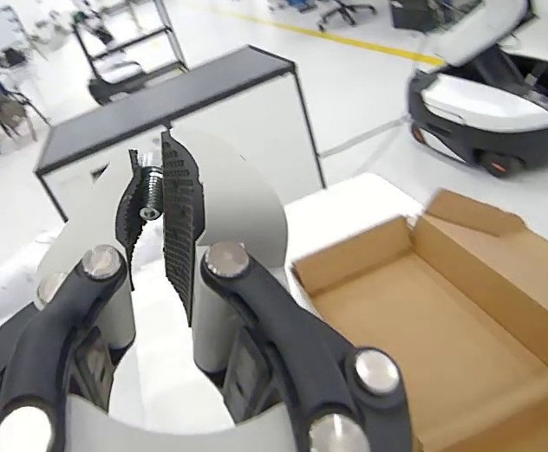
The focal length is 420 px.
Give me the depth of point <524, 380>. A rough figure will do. 57 cm
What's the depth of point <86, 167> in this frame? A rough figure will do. 100 cm
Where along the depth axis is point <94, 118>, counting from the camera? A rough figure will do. 118 cm
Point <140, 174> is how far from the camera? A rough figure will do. 11 cm
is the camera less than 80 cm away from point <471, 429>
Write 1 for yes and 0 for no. 1
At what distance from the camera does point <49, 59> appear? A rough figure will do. 526 cm
